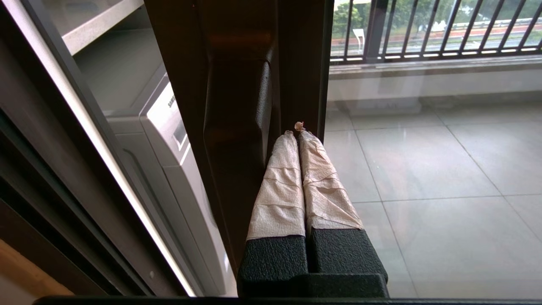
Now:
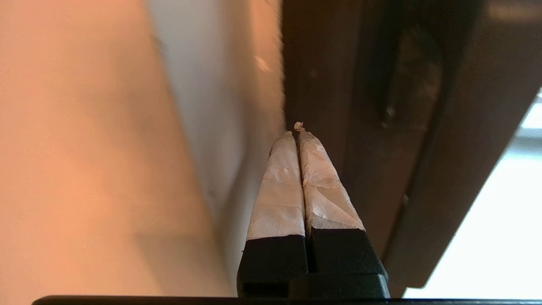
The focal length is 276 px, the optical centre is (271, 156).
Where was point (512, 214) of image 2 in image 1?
[415, 177]
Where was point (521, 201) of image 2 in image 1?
[423, 165]
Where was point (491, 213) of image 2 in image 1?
[398, 178]
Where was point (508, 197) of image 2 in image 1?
[413, 163]
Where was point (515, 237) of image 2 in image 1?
[415, 197]
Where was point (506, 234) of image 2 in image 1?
[409, 196]
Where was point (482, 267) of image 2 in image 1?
[387, 227]
